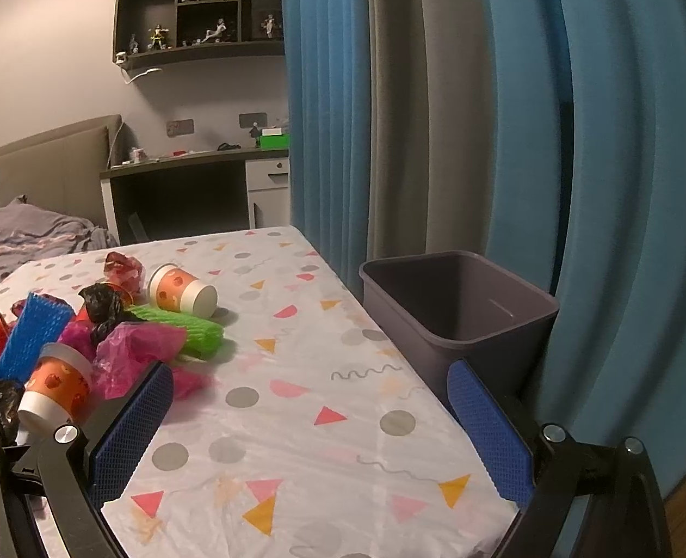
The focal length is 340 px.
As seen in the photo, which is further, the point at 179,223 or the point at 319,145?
the point at 179,223

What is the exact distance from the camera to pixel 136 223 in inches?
61.06

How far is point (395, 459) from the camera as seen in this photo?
239 millimetres

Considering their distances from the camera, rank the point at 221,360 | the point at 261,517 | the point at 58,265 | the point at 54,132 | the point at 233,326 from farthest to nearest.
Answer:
1. the point at 54,132
2. the point at 58,265
3. the point at 233,326
4. the point at 221,360
5. the point at 261,517

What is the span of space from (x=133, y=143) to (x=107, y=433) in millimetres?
2164

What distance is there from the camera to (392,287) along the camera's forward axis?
0.53 m

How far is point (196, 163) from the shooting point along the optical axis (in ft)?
4.49

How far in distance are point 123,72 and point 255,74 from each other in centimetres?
84.5

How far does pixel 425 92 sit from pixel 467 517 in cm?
62.6

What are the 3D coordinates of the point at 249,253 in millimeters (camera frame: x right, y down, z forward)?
(-185, -50, 654)

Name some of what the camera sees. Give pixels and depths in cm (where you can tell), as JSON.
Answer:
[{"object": "grey bin", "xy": [462, 318], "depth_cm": 59.5}, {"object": "green foam net", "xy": [205, 337]}]

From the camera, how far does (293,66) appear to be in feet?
3.99

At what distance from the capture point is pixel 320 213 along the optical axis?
1123mm

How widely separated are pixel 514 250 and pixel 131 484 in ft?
1.82

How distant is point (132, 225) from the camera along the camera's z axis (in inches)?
59.25

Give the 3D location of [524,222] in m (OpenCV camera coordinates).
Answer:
(0.271, -0.080, 0.443)

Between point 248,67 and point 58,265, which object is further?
point 248,67

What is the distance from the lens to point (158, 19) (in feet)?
4.29
